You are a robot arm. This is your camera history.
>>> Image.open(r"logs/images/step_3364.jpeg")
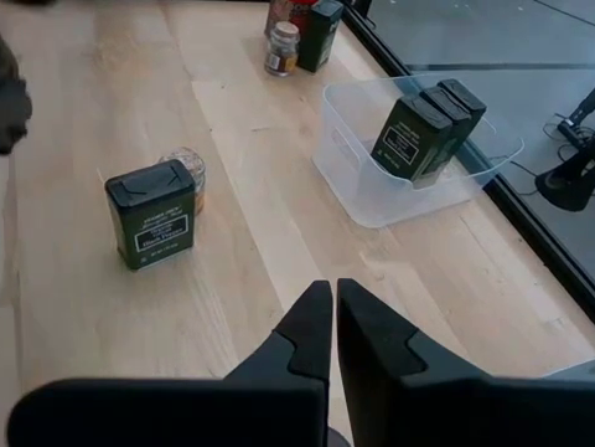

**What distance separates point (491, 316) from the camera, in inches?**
15.0

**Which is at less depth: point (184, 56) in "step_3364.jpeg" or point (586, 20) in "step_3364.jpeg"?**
point (184, 56) in "step_3364.jpeg"

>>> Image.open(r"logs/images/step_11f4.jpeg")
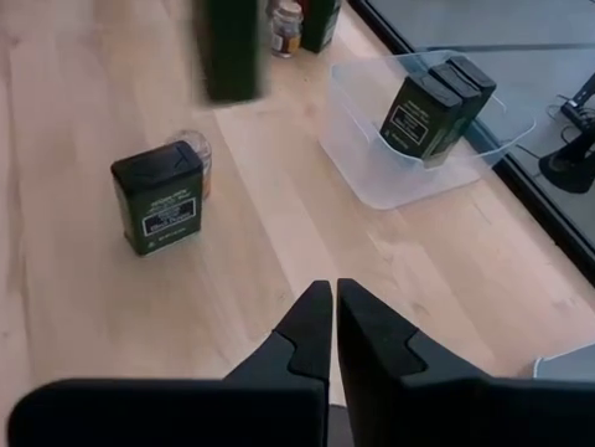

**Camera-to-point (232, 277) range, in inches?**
12.9

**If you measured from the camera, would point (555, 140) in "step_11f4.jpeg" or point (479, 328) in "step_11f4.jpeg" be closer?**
point (479, 328) in "step_11f4.jpeg"

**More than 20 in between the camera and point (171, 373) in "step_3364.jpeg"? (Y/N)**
N.

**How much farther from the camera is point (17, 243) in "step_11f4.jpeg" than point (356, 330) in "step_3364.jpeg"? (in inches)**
8.9

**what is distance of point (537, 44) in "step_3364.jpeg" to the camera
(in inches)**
123.5

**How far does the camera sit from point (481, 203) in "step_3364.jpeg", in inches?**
19.0

